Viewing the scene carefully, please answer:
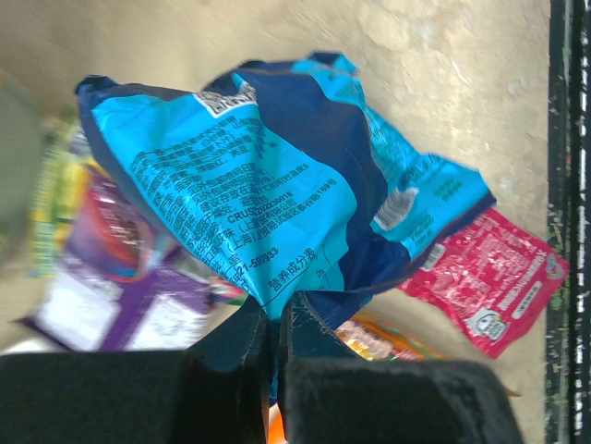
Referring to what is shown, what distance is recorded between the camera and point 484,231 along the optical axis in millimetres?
255

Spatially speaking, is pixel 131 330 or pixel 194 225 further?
pixel 131 330

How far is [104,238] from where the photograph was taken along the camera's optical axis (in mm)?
227

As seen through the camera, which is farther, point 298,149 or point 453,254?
point 453,254

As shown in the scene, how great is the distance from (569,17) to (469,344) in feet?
0.799

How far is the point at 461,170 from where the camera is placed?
0.188 metres

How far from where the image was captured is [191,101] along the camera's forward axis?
0.130 metres

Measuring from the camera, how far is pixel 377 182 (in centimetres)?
15.4

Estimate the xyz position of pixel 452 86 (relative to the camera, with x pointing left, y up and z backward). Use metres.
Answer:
(-0.110, 0.100, -0.259)

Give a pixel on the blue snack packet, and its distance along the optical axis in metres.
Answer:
(249,186), 0.114 metres

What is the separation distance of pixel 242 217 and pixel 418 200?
9.8 cm

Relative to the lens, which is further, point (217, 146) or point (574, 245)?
point (574, 245)

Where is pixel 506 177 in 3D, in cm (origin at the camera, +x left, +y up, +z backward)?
(-15.1, 3.5, -26.1)

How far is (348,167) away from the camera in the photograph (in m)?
0.132

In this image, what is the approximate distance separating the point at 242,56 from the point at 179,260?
158mm

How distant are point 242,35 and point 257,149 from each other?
18.8 cm

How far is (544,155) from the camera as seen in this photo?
25.7 centimetres

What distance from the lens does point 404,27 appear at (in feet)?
0.847
